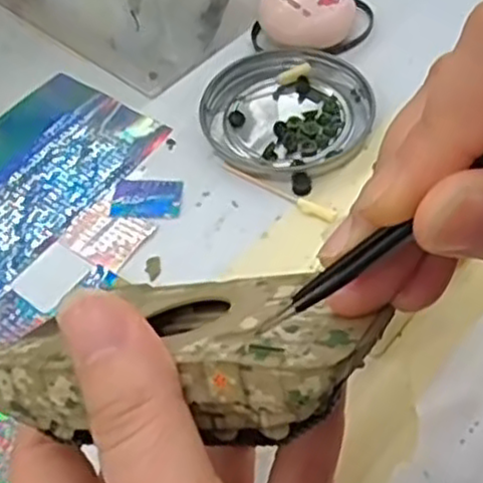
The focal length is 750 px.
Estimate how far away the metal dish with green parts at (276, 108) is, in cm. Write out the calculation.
Endpoints: (199, 115), (375, 115)
Physical size ≈ 8.3 cm
Apparent size = 375 - 199 = 176 px
Distance = focal length × physical size / apparent size = 750 × 8.3 / 176 = 35.4 cm
